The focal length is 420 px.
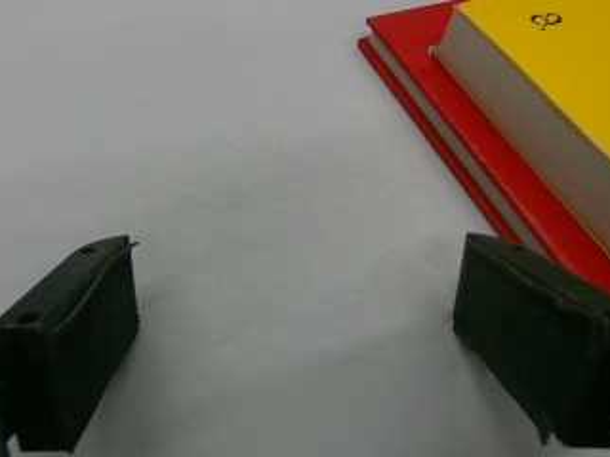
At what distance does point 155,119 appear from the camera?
0.13m

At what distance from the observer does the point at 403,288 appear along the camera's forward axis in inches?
4.27

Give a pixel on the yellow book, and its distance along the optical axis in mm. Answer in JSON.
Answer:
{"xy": [586, 86], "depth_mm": 109}

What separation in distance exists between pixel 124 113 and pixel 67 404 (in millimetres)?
99

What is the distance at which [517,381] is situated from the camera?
73 millimetres

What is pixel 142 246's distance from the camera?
108mm

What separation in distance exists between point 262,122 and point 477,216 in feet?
0.23

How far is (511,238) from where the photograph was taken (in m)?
0.12

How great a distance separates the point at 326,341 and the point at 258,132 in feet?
0.23

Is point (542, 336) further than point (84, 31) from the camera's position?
No

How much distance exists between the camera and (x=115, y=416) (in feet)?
0.28

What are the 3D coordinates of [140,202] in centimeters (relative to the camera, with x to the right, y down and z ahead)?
(-4.7, -0.7, 11.5)

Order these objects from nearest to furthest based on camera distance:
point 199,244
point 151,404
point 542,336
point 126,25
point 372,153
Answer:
point 542,336 → point 151,404 → point 199,244 → point 372,153 → point 126,25

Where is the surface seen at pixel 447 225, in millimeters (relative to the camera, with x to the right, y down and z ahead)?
(39, -1, 119)

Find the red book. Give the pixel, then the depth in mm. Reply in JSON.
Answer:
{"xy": [471, 115], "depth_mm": 126}

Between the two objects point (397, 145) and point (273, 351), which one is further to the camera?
point (397, 145)

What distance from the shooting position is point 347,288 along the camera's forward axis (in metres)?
0.11

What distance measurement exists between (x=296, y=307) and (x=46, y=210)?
0.248 feet

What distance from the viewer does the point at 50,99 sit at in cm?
13.1
